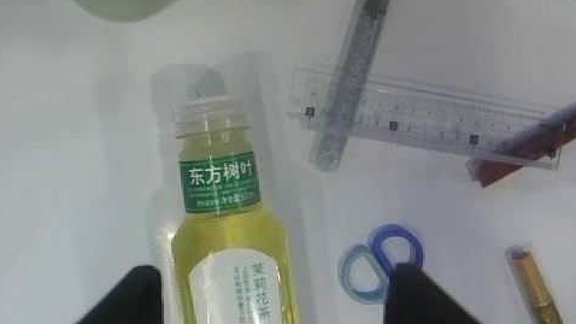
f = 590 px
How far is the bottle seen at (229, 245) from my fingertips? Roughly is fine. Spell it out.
seven inches

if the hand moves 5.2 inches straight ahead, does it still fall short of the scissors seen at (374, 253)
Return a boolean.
true

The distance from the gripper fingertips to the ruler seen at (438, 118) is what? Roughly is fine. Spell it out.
ten inches

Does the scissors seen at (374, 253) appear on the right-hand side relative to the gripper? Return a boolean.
true

